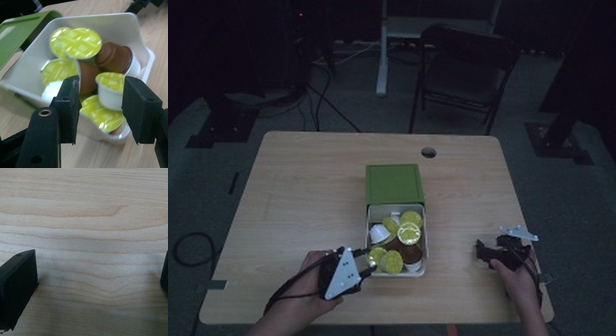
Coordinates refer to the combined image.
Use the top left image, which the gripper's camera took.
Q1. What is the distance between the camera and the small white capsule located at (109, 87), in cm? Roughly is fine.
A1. Somewhere near 16 centimetres.

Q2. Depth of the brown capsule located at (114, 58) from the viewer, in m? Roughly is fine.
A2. Close to 0.19 metres.

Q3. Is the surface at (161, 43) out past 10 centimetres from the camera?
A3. Yes.

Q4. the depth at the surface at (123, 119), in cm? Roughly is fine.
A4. I'd estimate 18 centimetres.

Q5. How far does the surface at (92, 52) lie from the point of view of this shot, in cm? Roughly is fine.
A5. I'd say 20 centimetres.

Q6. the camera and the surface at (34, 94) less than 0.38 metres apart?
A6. Yes.

